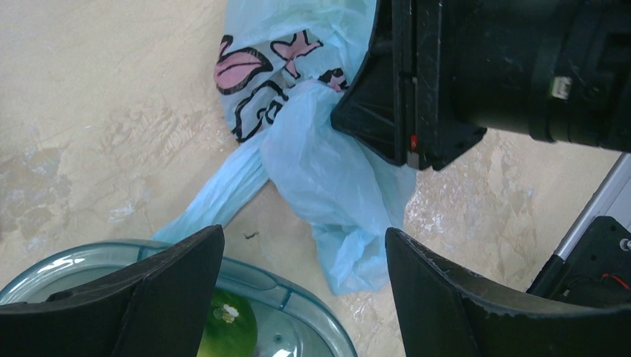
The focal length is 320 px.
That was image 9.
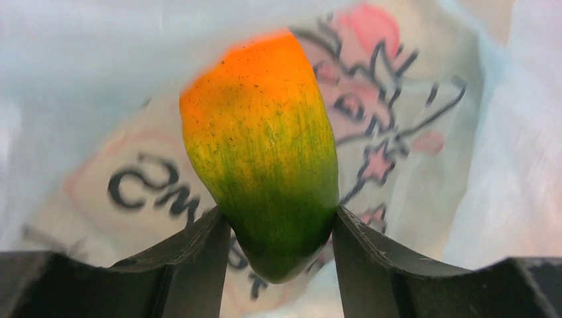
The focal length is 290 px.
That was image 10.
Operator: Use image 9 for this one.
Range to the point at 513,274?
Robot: 0.331 m.
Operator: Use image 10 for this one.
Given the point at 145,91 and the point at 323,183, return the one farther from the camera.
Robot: The point at 145,91.
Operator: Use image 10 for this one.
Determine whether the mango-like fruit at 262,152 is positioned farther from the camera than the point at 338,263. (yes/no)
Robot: No.
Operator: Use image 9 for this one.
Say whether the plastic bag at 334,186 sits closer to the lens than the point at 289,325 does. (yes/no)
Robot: Yes.
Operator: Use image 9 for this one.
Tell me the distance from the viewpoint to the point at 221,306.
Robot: 0.229 m.
